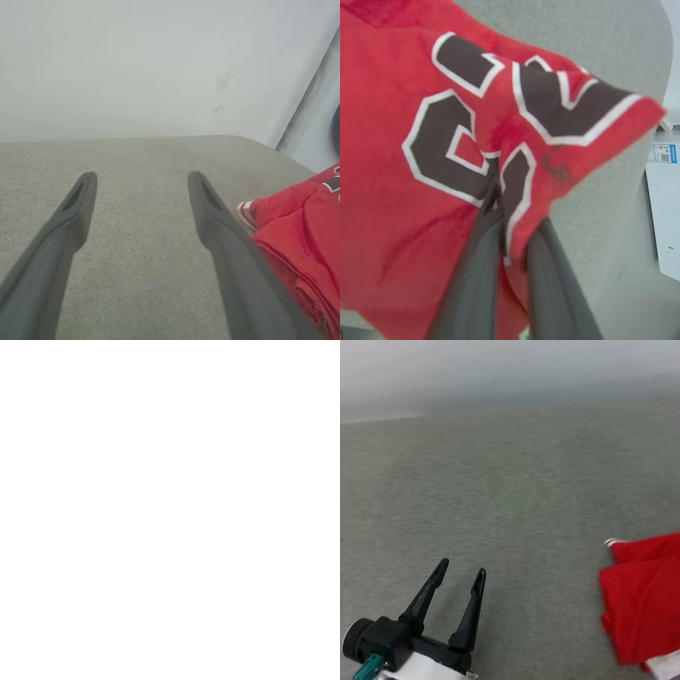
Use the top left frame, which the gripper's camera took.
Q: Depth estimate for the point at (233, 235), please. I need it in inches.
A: Around 2.9 inches.
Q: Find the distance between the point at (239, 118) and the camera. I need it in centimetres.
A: Looks like 94.6 centimetres.
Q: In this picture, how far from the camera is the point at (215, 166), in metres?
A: The depth is 0.438 metres.
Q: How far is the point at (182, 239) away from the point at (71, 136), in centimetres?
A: I get 47.0 centimetres.
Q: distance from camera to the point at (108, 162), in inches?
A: Maybe 14.3 inches.
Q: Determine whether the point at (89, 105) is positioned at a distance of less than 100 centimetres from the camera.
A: yep
